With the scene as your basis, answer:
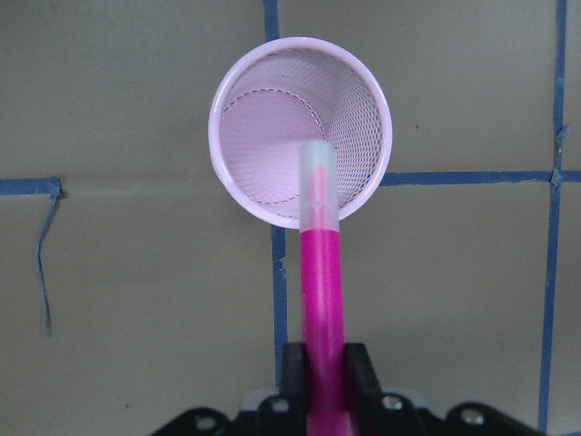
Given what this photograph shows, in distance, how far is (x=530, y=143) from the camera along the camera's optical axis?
34.4 cm

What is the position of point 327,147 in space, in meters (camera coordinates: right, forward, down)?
(0.013, 0.177, -0.028)

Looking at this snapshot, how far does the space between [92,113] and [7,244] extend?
0.321 ft

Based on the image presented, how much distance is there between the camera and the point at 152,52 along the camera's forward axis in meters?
0.27

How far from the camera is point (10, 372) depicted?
10.61 inches

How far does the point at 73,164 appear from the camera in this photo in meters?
0.27

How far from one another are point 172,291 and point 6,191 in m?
0.12

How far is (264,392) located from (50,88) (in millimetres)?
252

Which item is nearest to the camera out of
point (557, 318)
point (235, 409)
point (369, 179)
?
point (369, 179)

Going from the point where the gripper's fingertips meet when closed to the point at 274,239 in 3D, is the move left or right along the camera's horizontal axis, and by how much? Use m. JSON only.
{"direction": "left", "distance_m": 0.026}

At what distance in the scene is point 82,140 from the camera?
26.6 centimetres

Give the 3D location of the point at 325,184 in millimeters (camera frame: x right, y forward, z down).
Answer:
(12, 169, -12)

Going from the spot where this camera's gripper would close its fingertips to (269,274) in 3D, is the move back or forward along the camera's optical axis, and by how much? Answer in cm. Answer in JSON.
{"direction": "forward", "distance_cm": 14.4}

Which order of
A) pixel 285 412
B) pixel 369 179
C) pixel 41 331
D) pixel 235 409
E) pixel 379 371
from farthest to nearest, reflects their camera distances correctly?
pixel 379 371
pixel 235 409
pixel 41 331
pixel 369 179
pixel 285 412

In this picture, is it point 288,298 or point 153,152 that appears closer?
point 153,152

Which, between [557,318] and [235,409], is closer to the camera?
[235,409]

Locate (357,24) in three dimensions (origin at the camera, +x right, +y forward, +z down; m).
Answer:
(0.044, 0.300, -0.136)

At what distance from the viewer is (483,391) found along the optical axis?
359 mm

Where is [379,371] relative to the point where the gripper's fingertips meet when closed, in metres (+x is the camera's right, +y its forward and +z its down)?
(0.055, 0.173, 0.064)

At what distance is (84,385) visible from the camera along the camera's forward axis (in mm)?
281

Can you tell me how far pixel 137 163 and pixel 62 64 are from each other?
0.07 metres

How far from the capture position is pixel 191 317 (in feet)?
0.96

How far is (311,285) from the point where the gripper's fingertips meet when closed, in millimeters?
35

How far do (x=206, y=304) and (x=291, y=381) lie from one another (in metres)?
0.18

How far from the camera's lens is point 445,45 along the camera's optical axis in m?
0.32

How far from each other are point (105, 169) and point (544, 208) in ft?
1.13

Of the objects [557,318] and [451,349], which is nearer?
[451,349]
